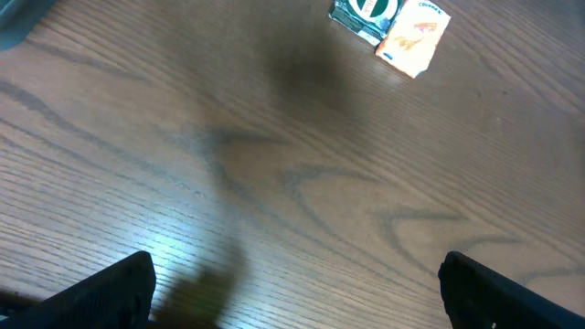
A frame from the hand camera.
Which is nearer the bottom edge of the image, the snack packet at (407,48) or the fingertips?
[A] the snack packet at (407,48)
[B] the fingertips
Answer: B
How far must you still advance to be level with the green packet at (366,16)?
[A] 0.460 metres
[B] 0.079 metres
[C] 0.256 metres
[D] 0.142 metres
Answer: C
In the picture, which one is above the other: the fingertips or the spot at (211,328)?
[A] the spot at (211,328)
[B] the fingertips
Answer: B
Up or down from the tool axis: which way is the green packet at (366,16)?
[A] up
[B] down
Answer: A
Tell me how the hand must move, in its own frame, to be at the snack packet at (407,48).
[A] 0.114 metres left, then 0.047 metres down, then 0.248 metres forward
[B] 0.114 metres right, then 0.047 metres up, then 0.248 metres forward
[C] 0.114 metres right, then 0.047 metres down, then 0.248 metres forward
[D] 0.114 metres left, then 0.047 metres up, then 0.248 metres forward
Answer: B
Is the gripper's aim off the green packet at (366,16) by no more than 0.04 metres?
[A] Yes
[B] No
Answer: B
